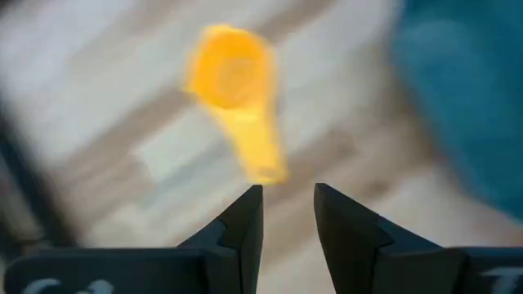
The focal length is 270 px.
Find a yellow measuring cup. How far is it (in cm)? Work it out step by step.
Location: (233, 77)
Endpoints: (222, 25), (240, 164)
Size in the image = sqrt((240 - 222)^2 + (164 - 25)^2) = 140 px
Real size ≈ 14.2 cm
Distance = focal length * real size / size in the image = 270 * 14.2 / 140 = 27.4 cm
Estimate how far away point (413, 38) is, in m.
0.25
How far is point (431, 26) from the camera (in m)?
0.25
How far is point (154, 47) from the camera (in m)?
0.27
